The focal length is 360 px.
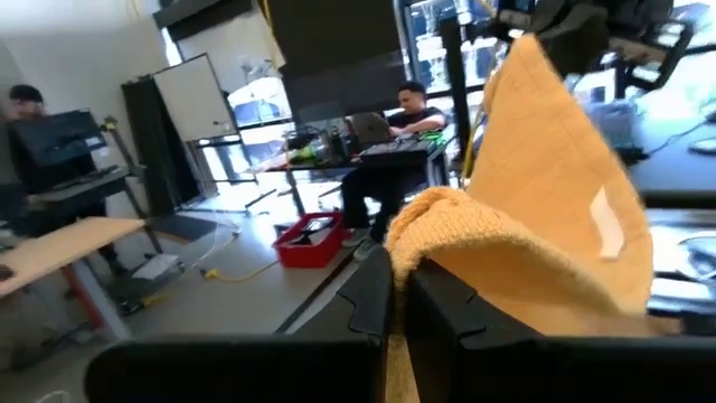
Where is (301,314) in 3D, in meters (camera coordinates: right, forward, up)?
(-0.385, 2.347, -0.711)

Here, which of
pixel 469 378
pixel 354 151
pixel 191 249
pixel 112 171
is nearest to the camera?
pixel 469 378

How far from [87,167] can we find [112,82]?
4.440 ft

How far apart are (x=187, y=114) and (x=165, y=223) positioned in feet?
6.309

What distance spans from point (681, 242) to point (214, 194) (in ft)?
14.938

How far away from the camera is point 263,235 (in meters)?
3.685

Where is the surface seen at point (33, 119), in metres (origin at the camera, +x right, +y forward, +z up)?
(-2.460, 2.686, 0.639)

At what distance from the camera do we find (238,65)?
342.3 cm

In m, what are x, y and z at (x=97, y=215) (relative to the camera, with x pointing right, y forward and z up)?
(-2.119, 2.887, -0.089)

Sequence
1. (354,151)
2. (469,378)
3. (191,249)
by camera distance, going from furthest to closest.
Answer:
1. (191,249)
2. (354,151)
3. (469,378)

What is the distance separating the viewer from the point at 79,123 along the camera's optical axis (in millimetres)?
2924

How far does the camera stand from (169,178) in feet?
14.283

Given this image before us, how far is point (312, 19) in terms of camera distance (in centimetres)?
277.6

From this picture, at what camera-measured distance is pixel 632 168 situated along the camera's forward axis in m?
0.940

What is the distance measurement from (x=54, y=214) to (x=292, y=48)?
7.228 feet

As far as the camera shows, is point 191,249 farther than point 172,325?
Yes

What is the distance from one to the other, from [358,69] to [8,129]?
103.47 inches

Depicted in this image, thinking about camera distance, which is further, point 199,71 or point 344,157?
point 199,71

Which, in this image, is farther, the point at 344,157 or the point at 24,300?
the point at 24,300

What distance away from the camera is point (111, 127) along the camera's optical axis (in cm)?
294.9

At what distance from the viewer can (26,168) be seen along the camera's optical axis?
107.67 inches

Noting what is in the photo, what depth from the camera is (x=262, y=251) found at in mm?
3355

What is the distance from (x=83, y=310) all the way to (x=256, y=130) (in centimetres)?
214.4
